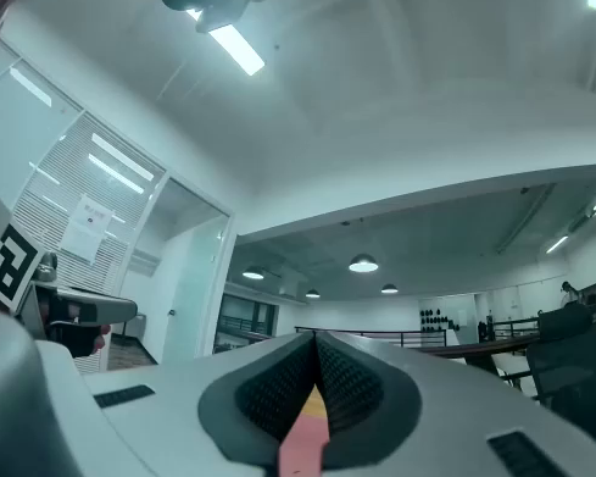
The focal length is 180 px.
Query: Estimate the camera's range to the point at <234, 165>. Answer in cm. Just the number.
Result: 259.8
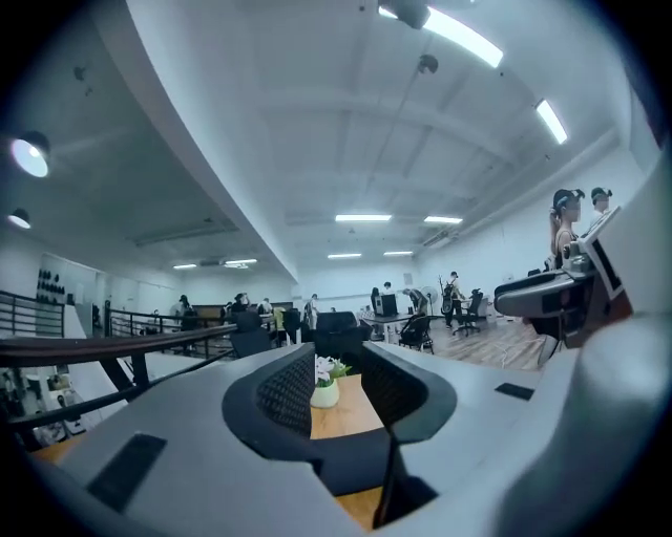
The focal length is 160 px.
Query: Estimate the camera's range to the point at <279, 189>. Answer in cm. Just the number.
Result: 331.4
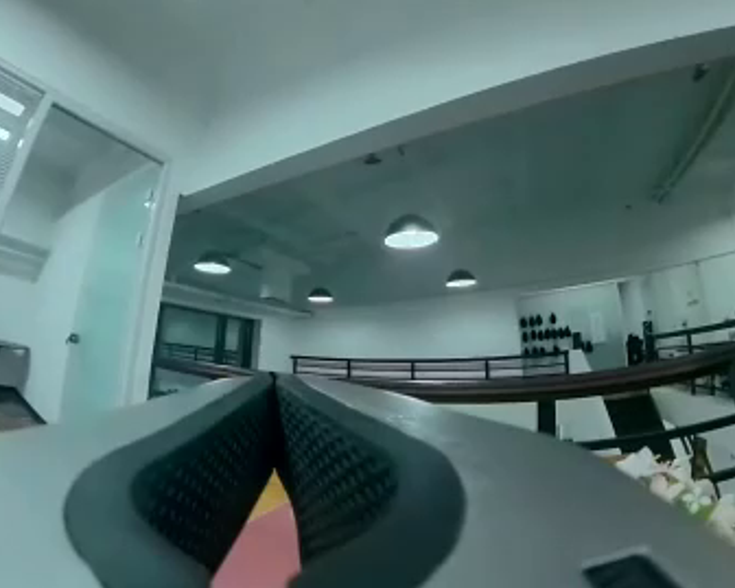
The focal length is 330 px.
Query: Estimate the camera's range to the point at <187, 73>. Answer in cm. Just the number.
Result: 205.8
